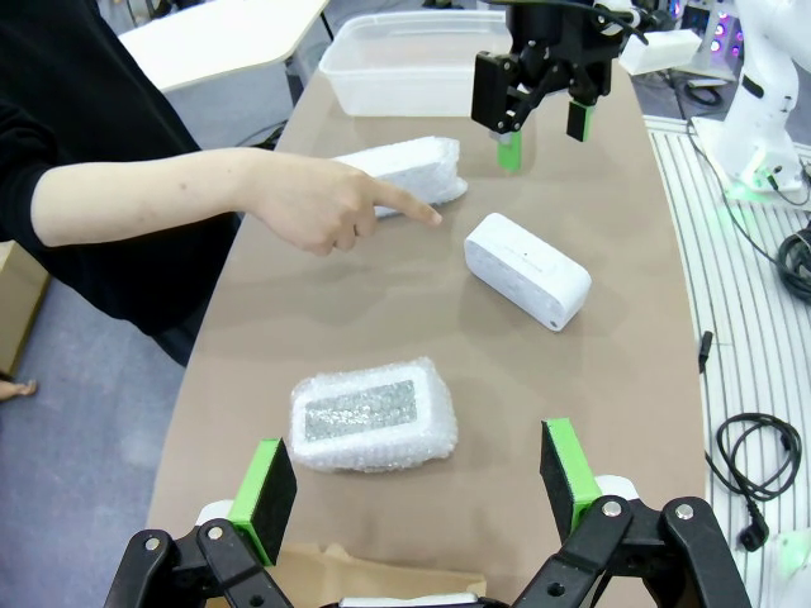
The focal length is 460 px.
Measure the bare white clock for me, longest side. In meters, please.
0.137 metres.
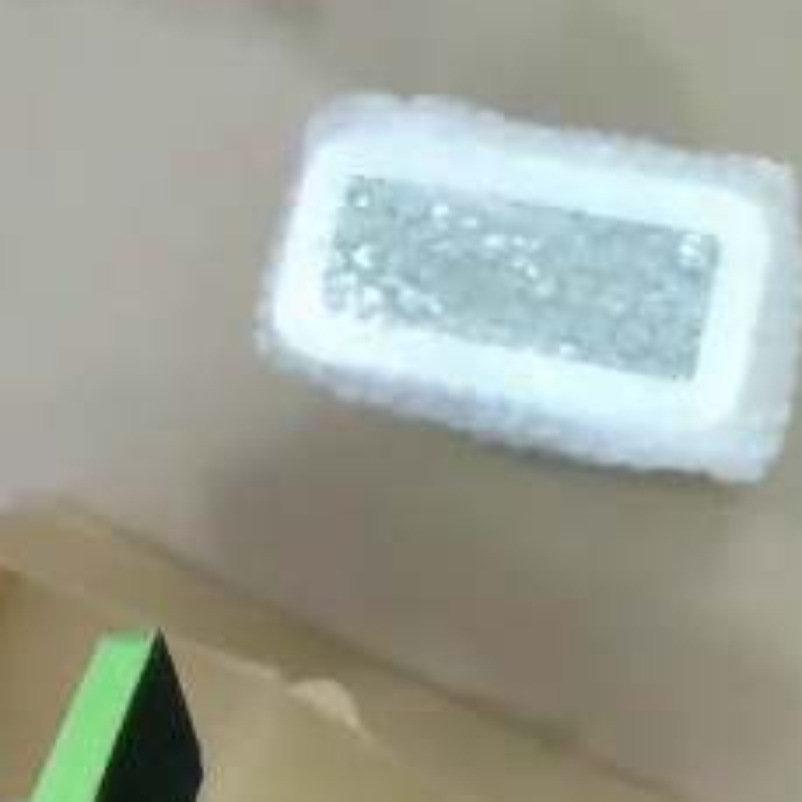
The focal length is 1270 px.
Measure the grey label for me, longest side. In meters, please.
0.106 metres.
